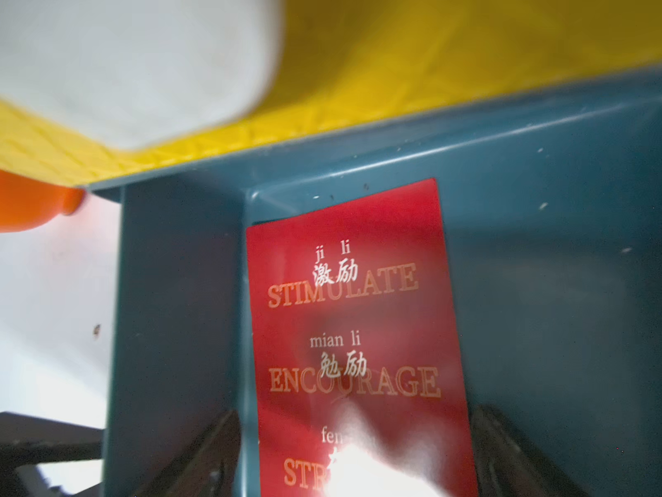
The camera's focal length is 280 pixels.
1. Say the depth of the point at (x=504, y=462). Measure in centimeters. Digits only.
7.0
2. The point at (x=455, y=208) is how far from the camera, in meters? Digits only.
0.103
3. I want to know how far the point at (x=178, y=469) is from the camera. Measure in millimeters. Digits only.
65
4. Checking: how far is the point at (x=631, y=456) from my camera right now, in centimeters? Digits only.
7.7
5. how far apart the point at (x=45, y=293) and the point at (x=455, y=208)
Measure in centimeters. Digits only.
37.1
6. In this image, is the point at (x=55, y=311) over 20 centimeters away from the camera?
yes
